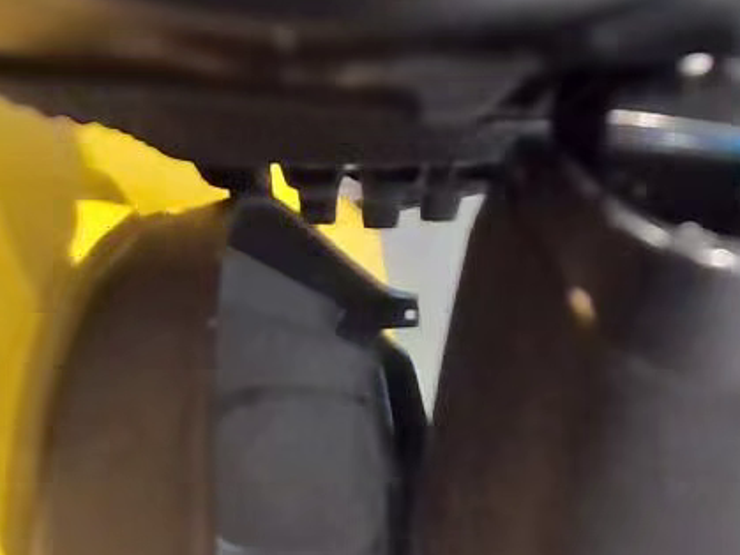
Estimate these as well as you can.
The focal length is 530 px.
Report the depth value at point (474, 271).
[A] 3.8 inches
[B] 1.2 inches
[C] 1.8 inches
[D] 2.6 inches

[D]

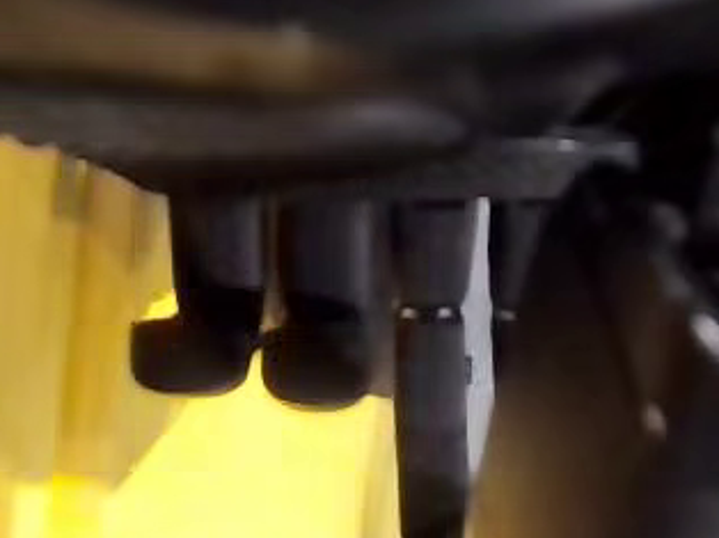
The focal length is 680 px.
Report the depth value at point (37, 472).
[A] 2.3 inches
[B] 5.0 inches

[B]

